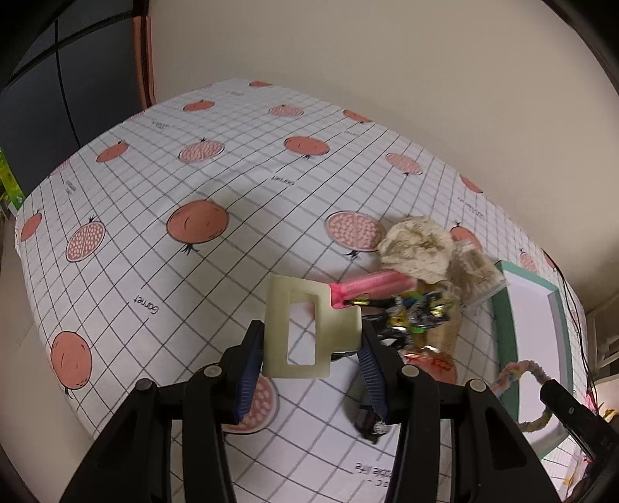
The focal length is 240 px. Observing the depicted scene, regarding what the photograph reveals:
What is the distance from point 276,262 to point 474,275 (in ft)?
0.726

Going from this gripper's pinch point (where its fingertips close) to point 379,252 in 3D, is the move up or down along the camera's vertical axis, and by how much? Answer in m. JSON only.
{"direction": "up", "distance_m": 0.049}

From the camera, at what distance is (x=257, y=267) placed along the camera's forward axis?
221 millimetres

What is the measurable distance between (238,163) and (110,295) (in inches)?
9.14

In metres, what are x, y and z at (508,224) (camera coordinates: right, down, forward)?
(0.420, -0.086, 0.365)

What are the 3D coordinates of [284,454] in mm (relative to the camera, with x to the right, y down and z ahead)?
(-18, 145, 141)

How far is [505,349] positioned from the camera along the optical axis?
0.665 feet

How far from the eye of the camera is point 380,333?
6.41 inches

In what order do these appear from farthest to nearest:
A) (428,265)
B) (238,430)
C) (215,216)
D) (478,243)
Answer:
(478,243), (215,216), (428,265), (238,430)

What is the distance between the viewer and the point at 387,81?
1.328 feet

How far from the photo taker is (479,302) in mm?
218

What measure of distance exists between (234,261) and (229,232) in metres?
0.036

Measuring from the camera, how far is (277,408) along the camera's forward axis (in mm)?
160

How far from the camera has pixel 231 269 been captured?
0.215 metres

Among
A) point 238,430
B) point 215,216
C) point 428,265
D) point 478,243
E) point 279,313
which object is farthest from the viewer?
point 478,243

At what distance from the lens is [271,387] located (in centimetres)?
16.8

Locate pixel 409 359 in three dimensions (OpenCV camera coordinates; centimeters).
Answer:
(9.0, 8.3, 18.7)

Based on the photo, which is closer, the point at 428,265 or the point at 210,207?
the point at 428,265

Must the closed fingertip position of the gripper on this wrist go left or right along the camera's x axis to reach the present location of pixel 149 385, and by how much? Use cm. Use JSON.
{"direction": "left", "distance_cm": 5.7}

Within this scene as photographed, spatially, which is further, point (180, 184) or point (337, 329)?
point (180, 184)

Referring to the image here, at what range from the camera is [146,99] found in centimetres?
90.3

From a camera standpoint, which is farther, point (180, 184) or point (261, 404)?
point (180, 184)

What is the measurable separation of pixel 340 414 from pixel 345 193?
0.833 ft

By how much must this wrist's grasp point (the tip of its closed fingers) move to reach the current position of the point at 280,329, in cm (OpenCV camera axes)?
(-1.3, -0.5, -2.3)

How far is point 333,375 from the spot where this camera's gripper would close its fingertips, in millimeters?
78

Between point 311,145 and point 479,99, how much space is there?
39.5 centimetres

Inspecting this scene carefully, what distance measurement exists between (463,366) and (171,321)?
0.292 meters
